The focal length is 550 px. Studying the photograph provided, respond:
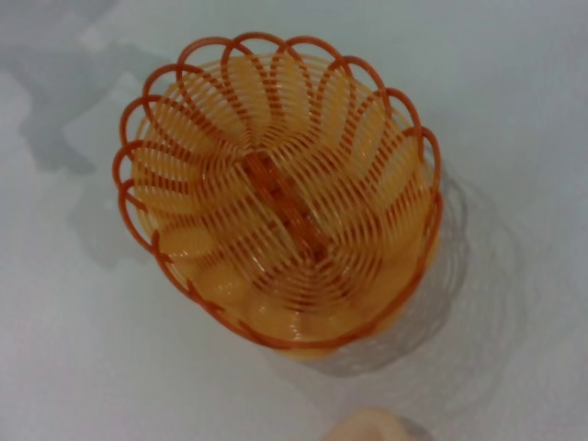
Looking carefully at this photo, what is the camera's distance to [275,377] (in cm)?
26.7

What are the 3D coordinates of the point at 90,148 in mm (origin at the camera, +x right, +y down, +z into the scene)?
(-138, -49, 369)

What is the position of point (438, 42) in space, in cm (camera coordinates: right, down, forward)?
(9.0, -11.7, 36.5)

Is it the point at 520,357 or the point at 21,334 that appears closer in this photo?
the point at 520,357

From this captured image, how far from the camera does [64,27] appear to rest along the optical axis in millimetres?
442

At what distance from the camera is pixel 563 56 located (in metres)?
0.337

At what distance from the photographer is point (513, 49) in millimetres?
350

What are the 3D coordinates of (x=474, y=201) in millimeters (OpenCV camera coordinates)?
(93, -11, 297)

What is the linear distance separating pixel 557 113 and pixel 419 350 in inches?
6.31

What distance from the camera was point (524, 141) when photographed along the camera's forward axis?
0.311 meters

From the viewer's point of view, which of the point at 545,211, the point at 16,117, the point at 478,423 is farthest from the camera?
the point at 16,117

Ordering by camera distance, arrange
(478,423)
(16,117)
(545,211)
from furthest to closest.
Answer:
(16,117) > (545,211) > (478,423)

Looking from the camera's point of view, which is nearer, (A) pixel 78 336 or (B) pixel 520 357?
(B) pixel 520 357

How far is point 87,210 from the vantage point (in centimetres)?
34.2

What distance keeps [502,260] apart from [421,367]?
0.223 ft

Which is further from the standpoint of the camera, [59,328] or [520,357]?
[59,328]

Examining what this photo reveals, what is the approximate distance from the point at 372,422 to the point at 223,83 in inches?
7.75

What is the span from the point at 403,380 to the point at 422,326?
2.8 cm

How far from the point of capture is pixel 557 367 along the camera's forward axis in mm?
247

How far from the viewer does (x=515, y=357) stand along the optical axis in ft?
0.827

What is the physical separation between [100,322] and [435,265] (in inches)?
7.02

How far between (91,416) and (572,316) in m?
0.232

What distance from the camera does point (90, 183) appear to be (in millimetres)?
354
